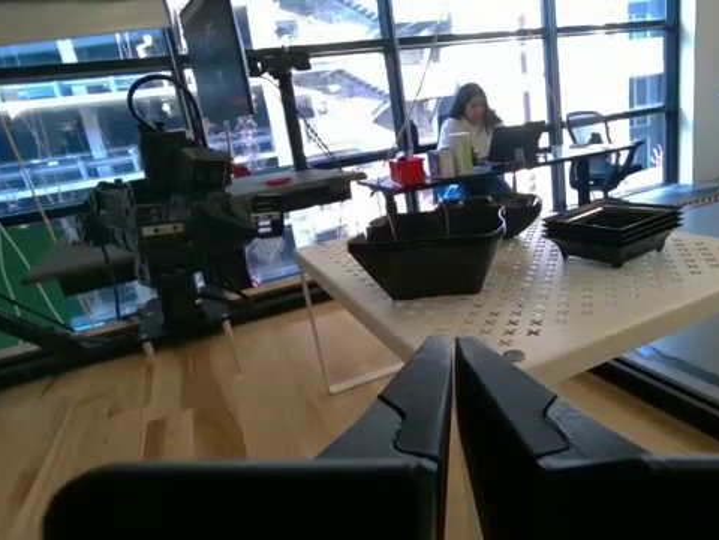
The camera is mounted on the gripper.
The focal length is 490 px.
Tell me how much more distant the point at (531, 77) is than the point at (202, 99). Report lengths in m. Digits only. Answer: 2.40
Depth of the point at (259, 137) from the viewer (m)? Digits only. Answer: 3.25
Camera-to-point at (393, 188) range (m)? Digits only. Answer: 2.57
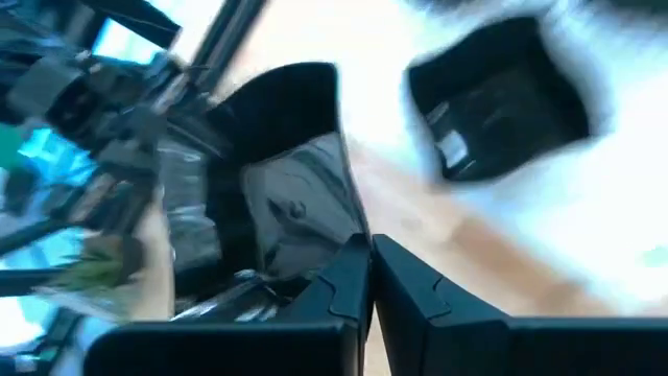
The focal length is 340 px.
Tell me how much more distant the point at (10, 349) is than the point at (556, 78). Report lengths in m. Digits only. Answer: 0.50
Depth of the point at (104, 267) from the viewer (m)? Digits only. Answer: 0.53
Camera-to-point at (569, 216) range (m)? Digits only. Answer: 0.32
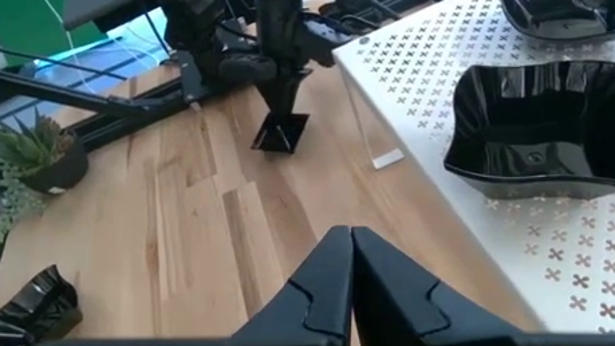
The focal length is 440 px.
Tell me how much more distant the point at (3, 18) is than the point at (560, 134). Report lengths in m. Digits only. Answer: 2.68
Depth of the point at (240, 42) from the viewer (m)? Digits only. Answer: 0.65
Camera-to-point at (164, 326) range (m)? Digits only. Answer: 0.43
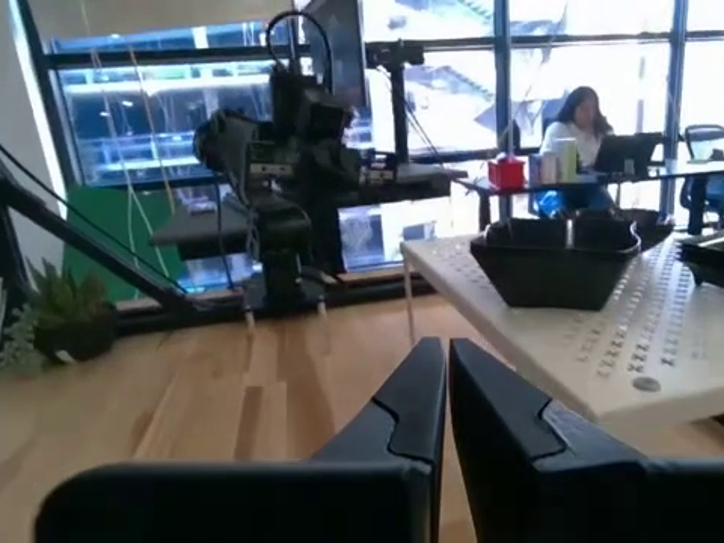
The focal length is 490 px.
Depth of the point at (451, 492) from the viewer (m)? Digits only. Answer: 0.35
Camera-to-point at (165, 154) range (m)? Digits only. Answer: 3.53
